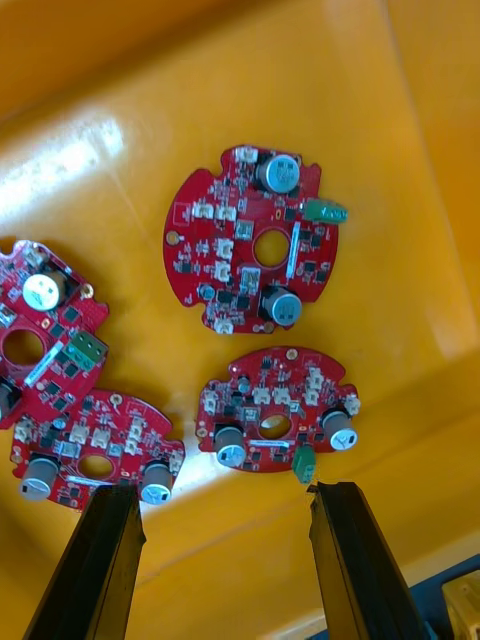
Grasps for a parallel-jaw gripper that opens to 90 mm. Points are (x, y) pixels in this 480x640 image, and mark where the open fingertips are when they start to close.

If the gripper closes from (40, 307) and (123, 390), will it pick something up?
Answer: No

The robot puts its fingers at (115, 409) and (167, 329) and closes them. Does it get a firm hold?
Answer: No

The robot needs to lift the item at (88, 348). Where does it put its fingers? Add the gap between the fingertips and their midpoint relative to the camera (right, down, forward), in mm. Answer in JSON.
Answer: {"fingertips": [[63, 376], [110, 322]], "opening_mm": 35, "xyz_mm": [-68, 19, 185]}

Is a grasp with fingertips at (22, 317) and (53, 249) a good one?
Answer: Yes

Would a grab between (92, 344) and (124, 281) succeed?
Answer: No

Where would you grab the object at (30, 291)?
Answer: [[5, 262], [92, 311]]

